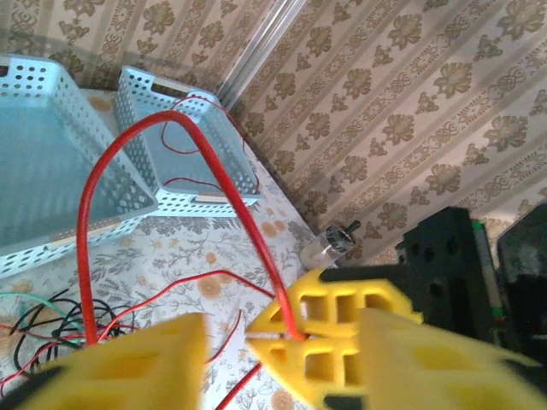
range to point <380, 77> ... 715 millimeters
range to point <485, 298> ... 124 millimeters
range to point <208, 319> ... 492 millimeters
range to point <398, 281> ... 131 millimeters
range to point <109, 27> ... 591 millimeters
range to point <302, 79> ... 821 millimeters
point <398, 281> / point <380, 77> distance ... 683 millimeters
point <307, 230> observed depth ... 796 millimeters
